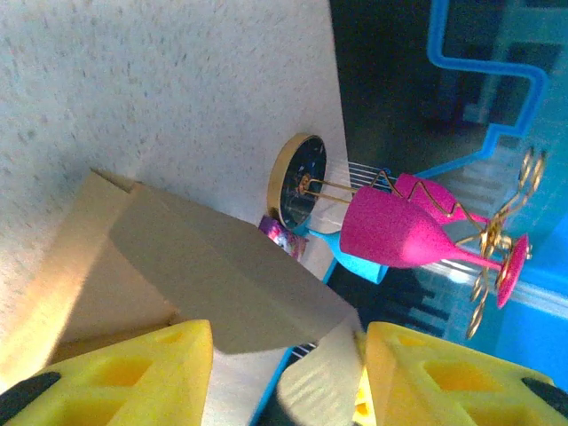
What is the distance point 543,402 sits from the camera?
55mm

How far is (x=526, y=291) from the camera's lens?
77.4cm

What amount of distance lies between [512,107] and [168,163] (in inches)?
18.54

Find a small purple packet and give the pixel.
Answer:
(282, 238)

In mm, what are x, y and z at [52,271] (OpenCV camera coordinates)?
(-163, 41, 241)

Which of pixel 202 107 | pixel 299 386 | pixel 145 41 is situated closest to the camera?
pixel 299 386

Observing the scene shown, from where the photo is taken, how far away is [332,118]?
2.030 ft

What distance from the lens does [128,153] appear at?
286mm

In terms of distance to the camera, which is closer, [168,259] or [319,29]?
[168,259]

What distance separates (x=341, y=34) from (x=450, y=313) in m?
0.671

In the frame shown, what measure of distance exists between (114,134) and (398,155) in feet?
1.776

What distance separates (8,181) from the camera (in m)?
0.217

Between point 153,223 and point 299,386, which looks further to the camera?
point 153,223

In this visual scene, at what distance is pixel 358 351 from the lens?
258mm

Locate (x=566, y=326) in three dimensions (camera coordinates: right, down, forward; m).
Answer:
(0.618, 0.248, 0.747)

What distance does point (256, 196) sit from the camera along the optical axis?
48.0cm

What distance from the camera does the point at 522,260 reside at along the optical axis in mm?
308

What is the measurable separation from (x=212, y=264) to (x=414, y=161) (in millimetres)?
567
